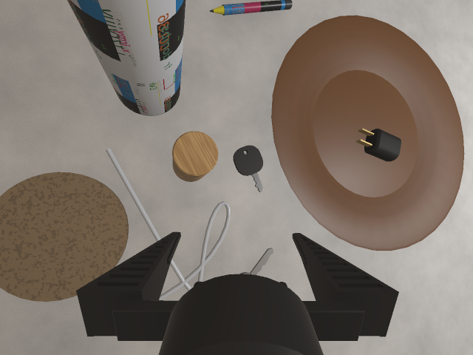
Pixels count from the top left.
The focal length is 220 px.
move to the pen in tool frame ... right by 0.7 in / up by 7.4 in / forward by 4.8 in
move to the surface at (290, 77) in tool frame ... right by 2.2 in / up by 4.7 in / forward by 3.6 in
move to the cylinder at (194, 155) in tool frame ... left by 1.2 in / up by 2.4 in / forward by 0.1 in
move to the key at (249, 163) in tool frame ... right by 0.5 in / up by 1.6 in / forward by 2.4 in
move to the can at (137, 48) in tool frame ... left by 1.9 in / up by 4.7 in / back by 1.0 in
move to the charger in tool frame ... right by 6.0 in / up by 2.1 in / forward by 3.3 in
range to the plate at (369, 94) from gripper tips ... 9.1 in
